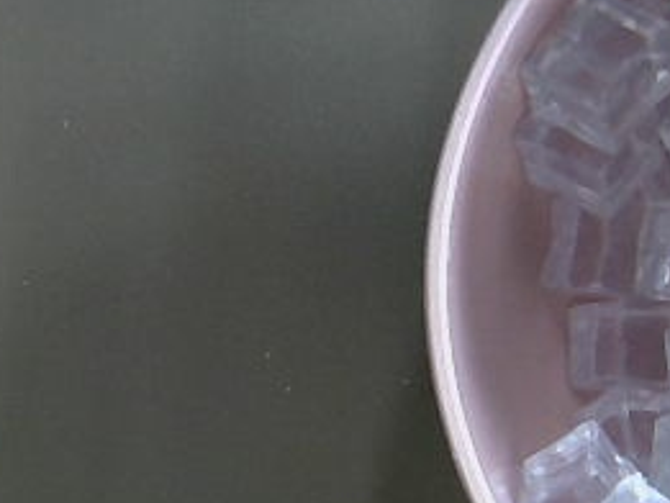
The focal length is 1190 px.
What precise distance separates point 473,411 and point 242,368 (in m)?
0.098

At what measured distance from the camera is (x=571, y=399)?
0.295 metres

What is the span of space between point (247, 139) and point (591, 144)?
9.8 cm

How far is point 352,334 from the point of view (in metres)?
0.314

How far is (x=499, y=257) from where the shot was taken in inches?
10.96

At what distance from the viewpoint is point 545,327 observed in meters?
0.296

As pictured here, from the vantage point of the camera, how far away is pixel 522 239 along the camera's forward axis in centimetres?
28.8

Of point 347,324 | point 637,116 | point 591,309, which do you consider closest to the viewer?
point 637,116

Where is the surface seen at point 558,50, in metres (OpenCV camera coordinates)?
(0.045, -0.041, 0.258)

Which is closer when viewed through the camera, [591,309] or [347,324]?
[591,309]

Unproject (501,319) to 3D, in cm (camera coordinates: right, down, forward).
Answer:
(3.8, 1.6, 28.0)

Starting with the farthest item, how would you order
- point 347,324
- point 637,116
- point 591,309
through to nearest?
point 347,324 → point 591,309 → point 637,116

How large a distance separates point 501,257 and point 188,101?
0.323ft

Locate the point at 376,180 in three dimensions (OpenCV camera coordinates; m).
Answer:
(0.010, -0.018, 0.321)

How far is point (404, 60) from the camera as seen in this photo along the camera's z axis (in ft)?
1.071

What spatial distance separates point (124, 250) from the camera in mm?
317

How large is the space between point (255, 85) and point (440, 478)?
0.378ft

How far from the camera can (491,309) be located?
0.889ft

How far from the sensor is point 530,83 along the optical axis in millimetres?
258

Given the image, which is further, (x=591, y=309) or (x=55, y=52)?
(x=55, y=52)

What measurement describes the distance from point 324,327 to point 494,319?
56mm

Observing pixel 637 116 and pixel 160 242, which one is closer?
pixel 637 116
